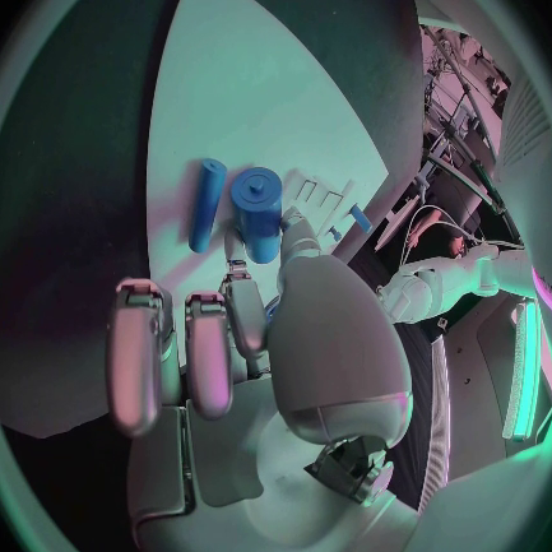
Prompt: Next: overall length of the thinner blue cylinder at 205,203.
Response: 5.1 cm

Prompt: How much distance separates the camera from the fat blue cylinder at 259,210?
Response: 10.2 cm

